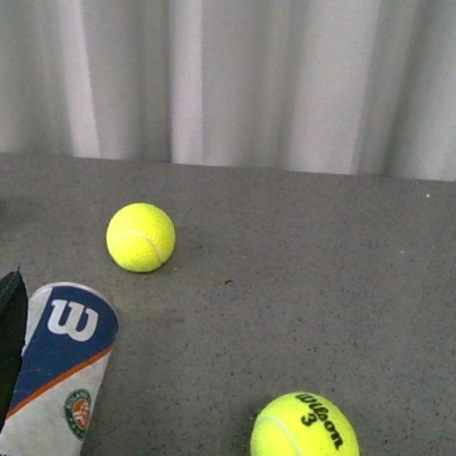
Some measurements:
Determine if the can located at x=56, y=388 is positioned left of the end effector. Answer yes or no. Yes
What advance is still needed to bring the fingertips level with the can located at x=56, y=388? Projected onto the approach axis, the distance from the fingertips to the can located at x=56, y=388 comes to 147 mm.
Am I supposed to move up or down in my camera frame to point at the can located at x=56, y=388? In the wrist camera image, pointing straight at the can located at x=56, y=388 requires the gripper to move down.
